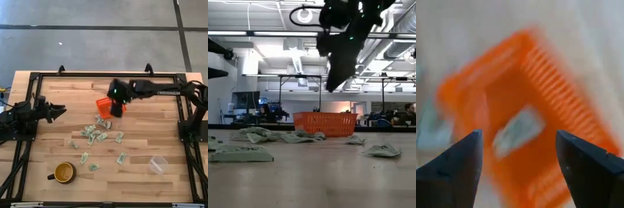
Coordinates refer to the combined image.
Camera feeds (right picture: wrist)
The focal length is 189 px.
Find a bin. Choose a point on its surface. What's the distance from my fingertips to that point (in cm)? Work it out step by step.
Where the fingertips would meet: at (521, 136), depth ≈ 10.9 cm
Bin: at (547, 98), depth ≈ 22.4 cm
Forward = object depth − fingertip depth = 22.4 − 10.9 = 11.5 cm
Right of the fingertips ≈ 4.2 cm
Down from the fingertips ≈ -2.6 cm
Straight-line distance = √(forward² + right² + down²) = √(11.5² + 4.2² + (-2.6)²) = 12.5 cm
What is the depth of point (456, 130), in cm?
21.7
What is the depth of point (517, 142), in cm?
21.7
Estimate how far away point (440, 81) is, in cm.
22.4
